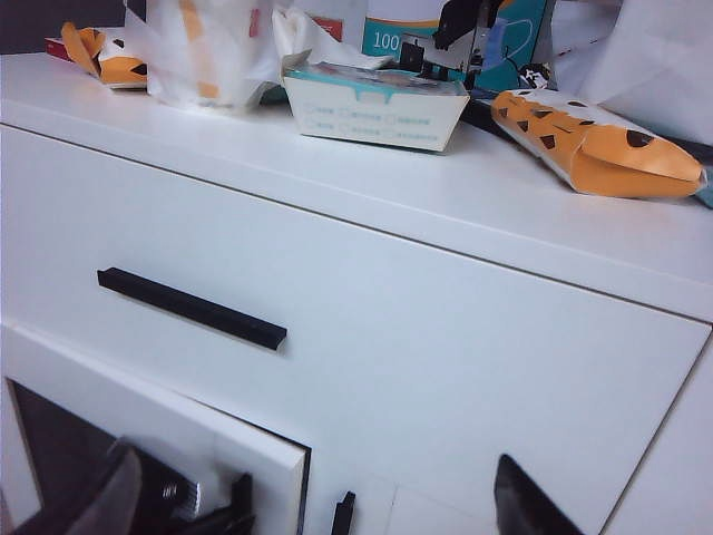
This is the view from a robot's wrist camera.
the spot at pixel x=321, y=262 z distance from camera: 30.8cm.
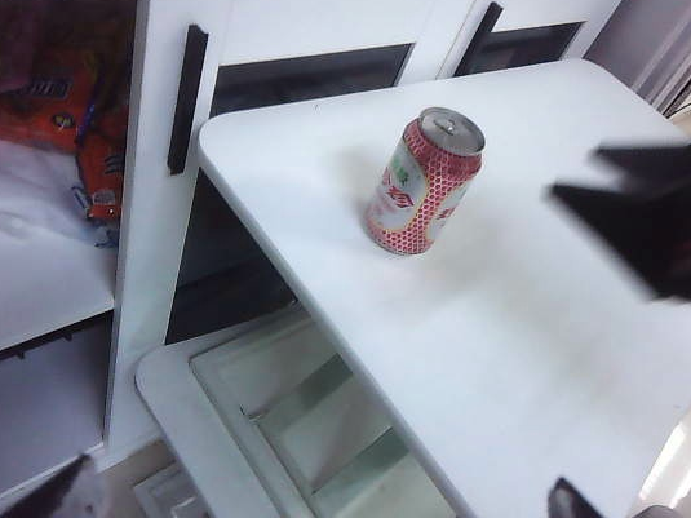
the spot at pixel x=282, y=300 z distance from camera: 97.7cm.
